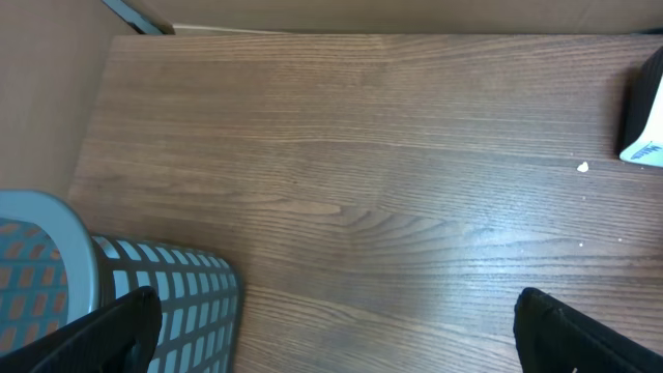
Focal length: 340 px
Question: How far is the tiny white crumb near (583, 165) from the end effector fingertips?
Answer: It measures 42.0 cm.

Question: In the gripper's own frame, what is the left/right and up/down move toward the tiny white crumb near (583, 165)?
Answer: Shift 29.2 cm to the right and 7.5 cm down.

